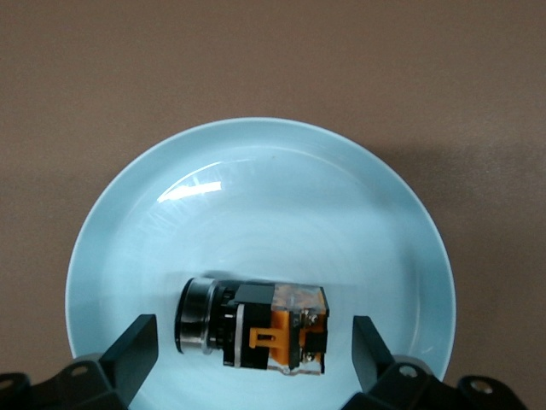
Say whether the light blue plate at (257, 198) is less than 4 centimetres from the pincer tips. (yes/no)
No

